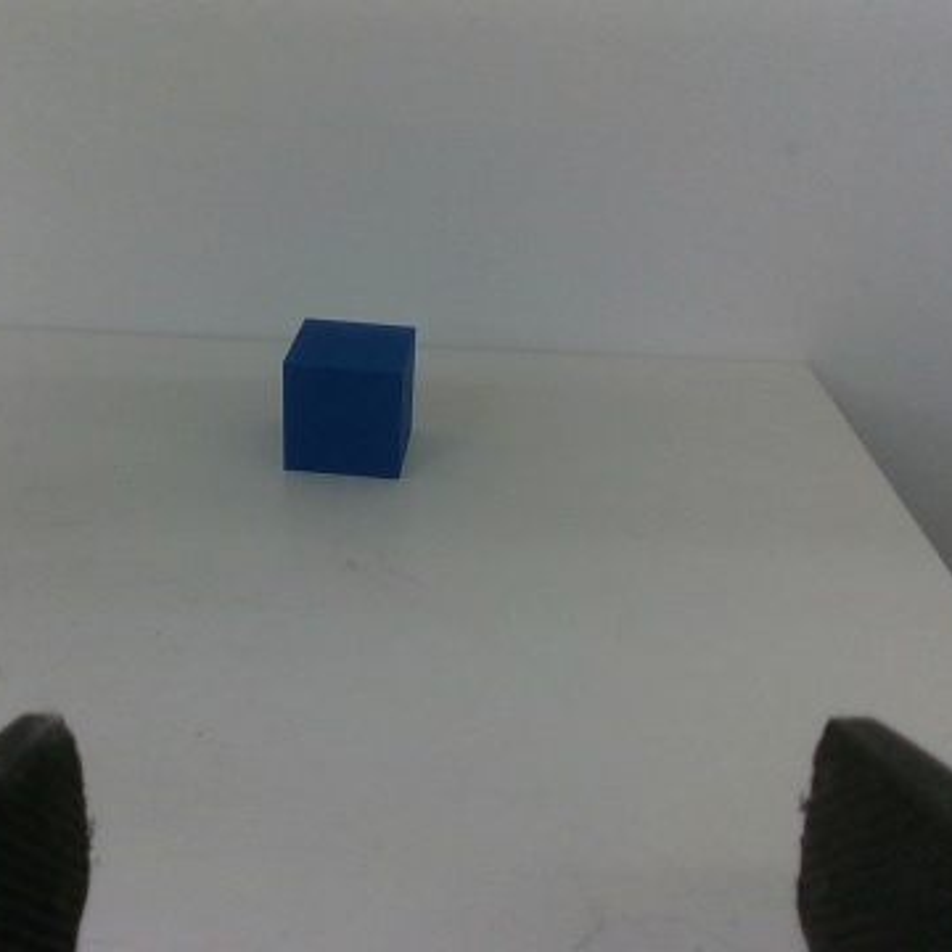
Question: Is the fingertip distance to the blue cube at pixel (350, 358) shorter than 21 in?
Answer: yes

